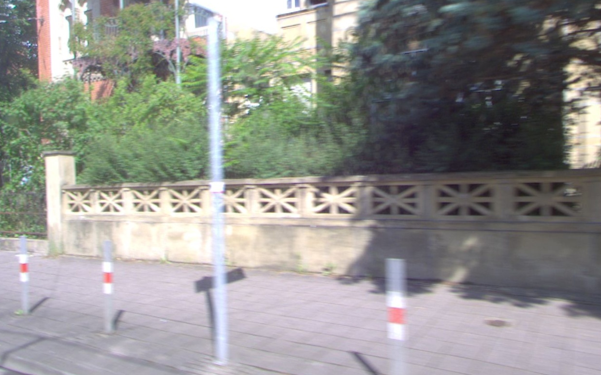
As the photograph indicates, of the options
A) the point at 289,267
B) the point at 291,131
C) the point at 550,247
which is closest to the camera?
the point at 550,247

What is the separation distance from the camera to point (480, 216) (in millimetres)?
6000

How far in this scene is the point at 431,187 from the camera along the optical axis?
20.3ft

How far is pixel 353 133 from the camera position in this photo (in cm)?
875

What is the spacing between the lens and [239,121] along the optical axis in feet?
28.5

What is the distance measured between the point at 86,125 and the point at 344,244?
679cm

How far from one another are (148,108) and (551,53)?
11113 millimetres

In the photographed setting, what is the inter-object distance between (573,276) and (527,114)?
4068 mm

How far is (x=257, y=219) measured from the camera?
746cm

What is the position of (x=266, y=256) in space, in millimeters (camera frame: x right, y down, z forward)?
(-528, 1029, 7372)

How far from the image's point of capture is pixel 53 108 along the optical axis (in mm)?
10324

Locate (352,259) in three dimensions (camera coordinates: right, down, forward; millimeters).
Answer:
(740, 983, 6685)

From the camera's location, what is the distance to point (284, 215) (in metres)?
7.23

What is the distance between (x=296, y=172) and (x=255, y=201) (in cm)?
78

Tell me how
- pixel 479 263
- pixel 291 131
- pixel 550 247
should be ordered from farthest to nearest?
pixel 291 131 > pixel 479 263 > pixel 550 247

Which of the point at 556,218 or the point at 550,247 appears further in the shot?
the point at 556,218

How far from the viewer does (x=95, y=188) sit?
30.4 feet

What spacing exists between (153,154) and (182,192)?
0.96 m

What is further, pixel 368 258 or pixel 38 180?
pixel 38 180

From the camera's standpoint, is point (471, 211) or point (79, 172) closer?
point (471, 211)

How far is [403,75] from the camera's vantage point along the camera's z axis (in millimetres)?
6026

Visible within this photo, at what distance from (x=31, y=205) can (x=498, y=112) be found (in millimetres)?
10189

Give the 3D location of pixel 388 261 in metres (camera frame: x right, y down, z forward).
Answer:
(1.20, 0.98, 6.45)
